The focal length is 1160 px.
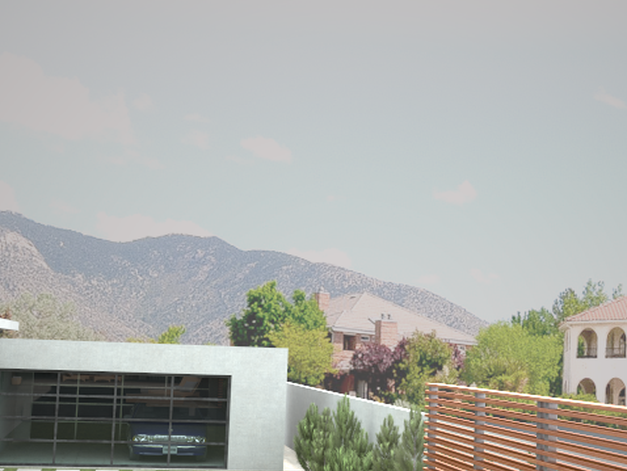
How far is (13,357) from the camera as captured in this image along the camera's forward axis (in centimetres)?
2568

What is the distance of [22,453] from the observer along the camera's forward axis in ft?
84.2

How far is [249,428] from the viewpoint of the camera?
26.4 meters

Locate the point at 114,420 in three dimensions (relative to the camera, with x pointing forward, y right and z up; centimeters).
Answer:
(2602, -442, -414)

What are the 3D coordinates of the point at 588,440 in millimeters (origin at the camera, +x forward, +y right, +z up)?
(8460, 2021, -1508)

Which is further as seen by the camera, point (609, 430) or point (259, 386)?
point (259, 386)

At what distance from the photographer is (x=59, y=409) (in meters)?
25.9

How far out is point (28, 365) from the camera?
25.7m

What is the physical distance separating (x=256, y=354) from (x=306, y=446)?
257cm

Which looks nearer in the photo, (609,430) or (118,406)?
(609,430)

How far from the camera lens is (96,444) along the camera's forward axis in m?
25.9

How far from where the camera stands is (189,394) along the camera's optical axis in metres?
26.4

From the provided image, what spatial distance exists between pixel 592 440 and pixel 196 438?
18.8 m

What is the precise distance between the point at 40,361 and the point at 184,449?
12.3ft

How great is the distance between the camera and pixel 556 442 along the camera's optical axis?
918 centimetres

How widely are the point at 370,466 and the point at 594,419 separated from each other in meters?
12.4

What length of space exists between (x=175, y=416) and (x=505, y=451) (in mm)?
16866

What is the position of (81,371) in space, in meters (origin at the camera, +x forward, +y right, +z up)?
(26.01, -5.15, -3.05)

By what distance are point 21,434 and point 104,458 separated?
1.87 m

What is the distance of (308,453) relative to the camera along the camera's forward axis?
25.2 metres
